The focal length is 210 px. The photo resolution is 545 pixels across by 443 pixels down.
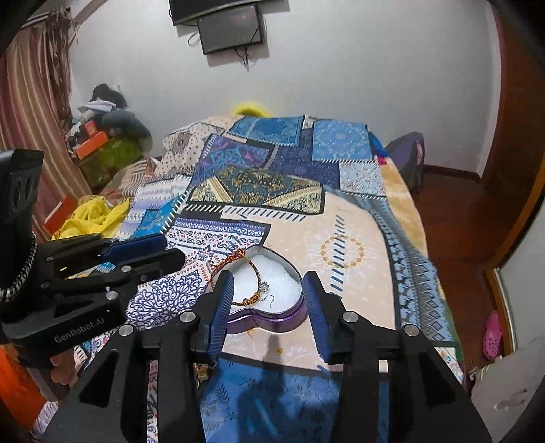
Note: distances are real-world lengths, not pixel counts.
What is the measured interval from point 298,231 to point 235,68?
1335 millimetres

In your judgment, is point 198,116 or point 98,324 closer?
point 98,324

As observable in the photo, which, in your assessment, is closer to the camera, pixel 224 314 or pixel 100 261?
pixel 224 314

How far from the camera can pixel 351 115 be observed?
119.9 cm

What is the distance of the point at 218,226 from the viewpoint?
327 mm

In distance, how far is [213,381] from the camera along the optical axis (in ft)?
0.50

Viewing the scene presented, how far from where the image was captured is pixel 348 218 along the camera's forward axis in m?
0.30

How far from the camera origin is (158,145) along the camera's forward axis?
5.176ft

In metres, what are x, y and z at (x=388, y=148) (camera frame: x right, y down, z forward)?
(0.849, -0.534, 1.201)

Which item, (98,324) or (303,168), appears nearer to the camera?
(98,324)

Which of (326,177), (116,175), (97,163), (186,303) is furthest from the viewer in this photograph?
(97,163)

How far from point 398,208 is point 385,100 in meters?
1.12

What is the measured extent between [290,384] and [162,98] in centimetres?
179.1

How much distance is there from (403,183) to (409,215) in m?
0.13

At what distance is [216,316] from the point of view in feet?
0.27

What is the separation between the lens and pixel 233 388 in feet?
0.47

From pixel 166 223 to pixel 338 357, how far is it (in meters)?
0.35

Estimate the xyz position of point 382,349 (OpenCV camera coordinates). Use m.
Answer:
(0.044, 0.047, 0.061)

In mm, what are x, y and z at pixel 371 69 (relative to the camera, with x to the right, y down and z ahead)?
(674, -991, 933)

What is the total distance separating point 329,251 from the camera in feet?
0.81

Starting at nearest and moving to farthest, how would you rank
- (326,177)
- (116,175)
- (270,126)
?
(326,177) < (270,126) < (116,175)

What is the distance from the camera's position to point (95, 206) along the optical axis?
1.889ft

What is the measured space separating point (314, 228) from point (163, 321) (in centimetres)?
23.1
